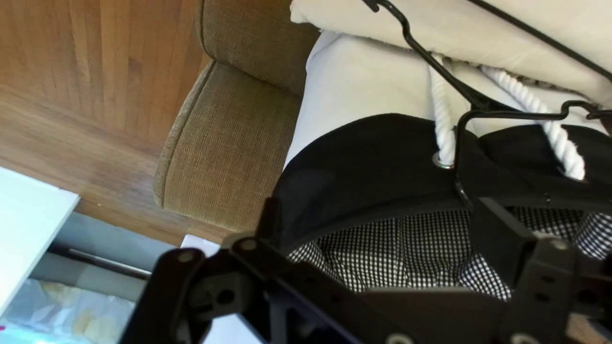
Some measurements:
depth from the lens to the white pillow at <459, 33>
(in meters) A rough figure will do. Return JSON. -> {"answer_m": 0.39}
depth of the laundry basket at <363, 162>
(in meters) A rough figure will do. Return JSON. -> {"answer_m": 0.31}
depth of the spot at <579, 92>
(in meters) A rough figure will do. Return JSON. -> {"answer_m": 0.42}
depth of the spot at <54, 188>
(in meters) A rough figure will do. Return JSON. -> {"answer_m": 2.44}
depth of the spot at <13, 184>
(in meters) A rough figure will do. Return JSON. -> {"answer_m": 2.33}
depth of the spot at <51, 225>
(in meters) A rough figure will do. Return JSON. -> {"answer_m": 2.35}
